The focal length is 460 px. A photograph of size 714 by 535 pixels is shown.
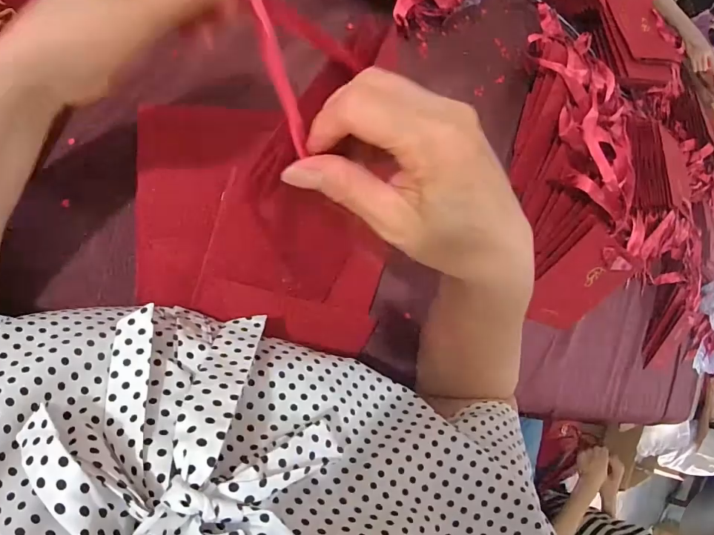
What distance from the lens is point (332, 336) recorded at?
0.335 metres

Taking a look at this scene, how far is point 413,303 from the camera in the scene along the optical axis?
1.309ft

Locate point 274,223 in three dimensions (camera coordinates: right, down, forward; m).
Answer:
(-0.055, -0.029, 0.301)

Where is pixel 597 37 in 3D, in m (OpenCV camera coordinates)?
(0.418, -0.355, 0.601)

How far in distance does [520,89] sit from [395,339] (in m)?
0.335

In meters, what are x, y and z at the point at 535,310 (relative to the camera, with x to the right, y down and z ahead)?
(0.208, 0.050, 0.493)

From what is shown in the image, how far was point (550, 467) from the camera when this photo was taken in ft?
3.024

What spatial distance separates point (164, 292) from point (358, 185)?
0.156 meters

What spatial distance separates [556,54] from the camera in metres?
0.440

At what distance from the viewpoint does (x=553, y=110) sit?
433 millimetres

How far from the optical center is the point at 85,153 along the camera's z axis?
25.2 centimetres

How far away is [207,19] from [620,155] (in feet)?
1.548

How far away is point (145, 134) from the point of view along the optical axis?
267 millimetres

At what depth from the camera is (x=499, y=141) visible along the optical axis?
46.9 cm

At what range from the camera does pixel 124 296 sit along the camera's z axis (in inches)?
10.68
